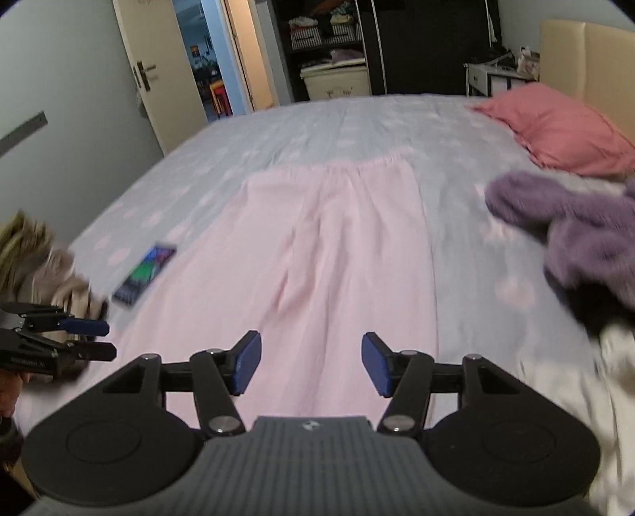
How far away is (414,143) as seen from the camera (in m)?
0.796

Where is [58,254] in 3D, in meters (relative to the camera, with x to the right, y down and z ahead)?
(-0.484, -0.025, 0.408)

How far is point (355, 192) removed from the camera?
0.625m

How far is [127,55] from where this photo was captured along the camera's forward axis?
55.13 inches

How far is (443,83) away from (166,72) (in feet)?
7.295

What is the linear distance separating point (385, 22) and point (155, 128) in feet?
6.337

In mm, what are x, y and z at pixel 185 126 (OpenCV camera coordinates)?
(-1116, -1224, 2193)

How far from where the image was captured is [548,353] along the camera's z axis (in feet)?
0.930

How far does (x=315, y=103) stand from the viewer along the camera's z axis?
4.600ft

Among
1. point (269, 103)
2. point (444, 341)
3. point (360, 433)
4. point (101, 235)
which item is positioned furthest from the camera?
point (269, 103)

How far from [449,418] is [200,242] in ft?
1.985

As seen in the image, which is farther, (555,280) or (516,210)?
(516,210)

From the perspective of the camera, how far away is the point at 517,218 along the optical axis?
0.445m

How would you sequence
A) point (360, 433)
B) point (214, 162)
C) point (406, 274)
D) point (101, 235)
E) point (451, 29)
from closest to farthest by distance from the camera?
point (360, 433), point (406, 274), point (101, 235), point (214, 162), point (451, 29)

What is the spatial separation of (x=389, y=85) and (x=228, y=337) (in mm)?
2351

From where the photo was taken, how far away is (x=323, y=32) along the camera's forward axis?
193.3 cm

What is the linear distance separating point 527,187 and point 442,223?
197 mm

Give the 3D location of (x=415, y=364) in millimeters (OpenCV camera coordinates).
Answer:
(32, 31, 86)

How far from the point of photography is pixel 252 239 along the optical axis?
1.851 ft

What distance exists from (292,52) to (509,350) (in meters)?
2.641

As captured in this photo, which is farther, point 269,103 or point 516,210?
point 269,103

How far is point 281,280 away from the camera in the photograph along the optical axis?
1.536ft

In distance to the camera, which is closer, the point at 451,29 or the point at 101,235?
the point at 101,235
